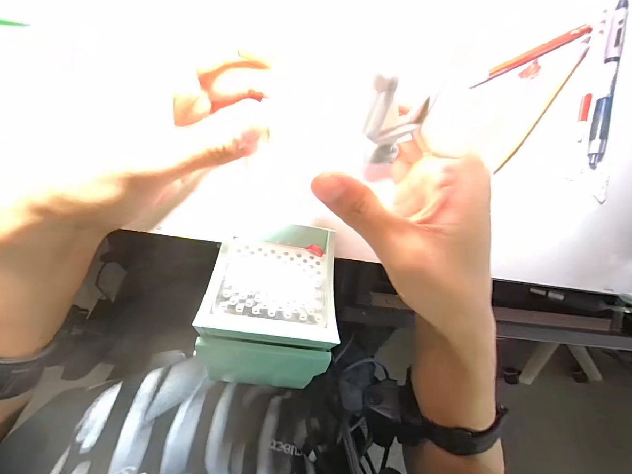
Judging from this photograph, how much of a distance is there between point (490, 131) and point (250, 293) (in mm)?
224

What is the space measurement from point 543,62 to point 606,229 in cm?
17.7

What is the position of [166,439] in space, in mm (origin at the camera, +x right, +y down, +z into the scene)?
(-126, 171, 265)

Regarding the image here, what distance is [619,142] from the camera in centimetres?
35.2

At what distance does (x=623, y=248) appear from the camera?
0.938 ft

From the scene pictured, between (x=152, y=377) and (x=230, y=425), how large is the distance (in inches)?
3.36

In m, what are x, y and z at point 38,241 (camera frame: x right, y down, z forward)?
(-0.141, 0.002, 0.159)

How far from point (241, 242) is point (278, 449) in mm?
214

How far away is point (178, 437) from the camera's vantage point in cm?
27.0

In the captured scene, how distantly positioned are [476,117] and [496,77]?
0.04m

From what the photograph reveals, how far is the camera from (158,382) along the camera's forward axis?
10.61 inches

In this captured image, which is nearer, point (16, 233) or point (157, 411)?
point (16, 233)

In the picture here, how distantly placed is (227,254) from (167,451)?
0.18 m

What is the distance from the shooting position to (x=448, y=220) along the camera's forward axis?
0.512 ft

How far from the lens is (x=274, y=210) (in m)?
0.23

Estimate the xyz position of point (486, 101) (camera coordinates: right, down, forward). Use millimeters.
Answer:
(137, -109, 251)

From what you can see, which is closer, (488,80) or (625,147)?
(488,80)

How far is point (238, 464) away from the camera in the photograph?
27.2cm

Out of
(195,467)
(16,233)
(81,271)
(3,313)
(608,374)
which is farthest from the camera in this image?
(608,374)

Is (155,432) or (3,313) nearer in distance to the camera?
(3,313)

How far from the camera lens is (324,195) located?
6.25 inches

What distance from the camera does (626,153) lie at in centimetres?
34.1

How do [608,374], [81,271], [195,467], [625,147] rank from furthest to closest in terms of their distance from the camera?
[608,374] > [625,147] > [195,467] > [81,271]
